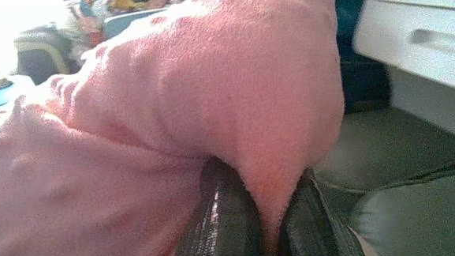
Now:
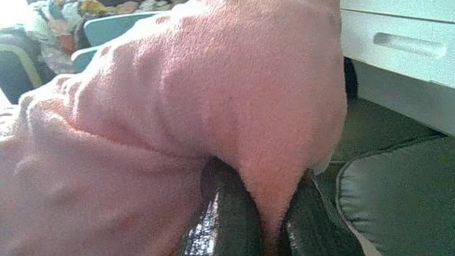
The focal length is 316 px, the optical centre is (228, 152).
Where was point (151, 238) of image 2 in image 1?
moved
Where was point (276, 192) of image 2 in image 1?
moved
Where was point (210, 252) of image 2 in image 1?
moved
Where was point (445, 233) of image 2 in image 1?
out of view
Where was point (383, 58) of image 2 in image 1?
[423, 62]
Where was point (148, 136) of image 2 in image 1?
moved
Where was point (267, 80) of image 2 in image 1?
moved
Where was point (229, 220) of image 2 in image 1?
on the gripper
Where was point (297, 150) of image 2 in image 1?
moved
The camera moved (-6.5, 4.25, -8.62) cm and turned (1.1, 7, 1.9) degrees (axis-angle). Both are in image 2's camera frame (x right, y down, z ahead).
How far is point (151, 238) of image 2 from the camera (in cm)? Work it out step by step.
Same point in image 1: it moved, so can't triangulate
Estimated depth ≈ 9.4 cm
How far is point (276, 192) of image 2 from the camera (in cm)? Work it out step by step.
Same point in image 1: it moved, so can't triangulate
Estimated depth ≈ 6.7 cm
